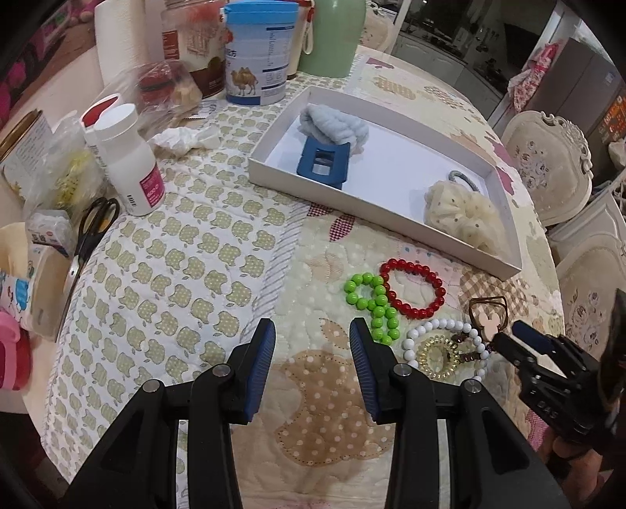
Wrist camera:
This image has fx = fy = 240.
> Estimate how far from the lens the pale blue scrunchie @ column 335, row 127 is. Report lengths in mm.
~243 millimeters
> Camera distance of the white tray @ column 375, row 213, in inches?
~8.5 inches
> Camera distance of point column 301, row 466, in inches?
~5.3 inches
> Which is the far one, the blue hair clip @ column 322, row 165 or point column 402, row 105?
point column 402, row 105
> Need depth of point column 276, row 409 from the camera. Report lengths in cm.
~15.3 centimeters
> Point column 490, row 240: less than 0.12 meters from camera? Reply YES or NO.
NO
